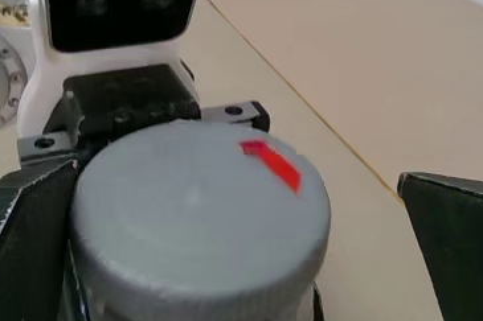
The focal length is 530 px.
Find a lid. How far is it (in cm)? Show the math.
Position in the image: (201, 200)
Edge pixels: (73, 225), (328, 225)
Size in pixels = 328 - 73 = 255 px
True size ~ 4.5 cm
Distance = focal length * true size / size in pixels = 530 * 4.5 / 255 = 9.4 cm
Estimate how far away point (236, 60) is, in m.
0.576
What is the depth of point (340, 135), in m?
0.474
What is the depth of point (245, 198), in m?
0.096
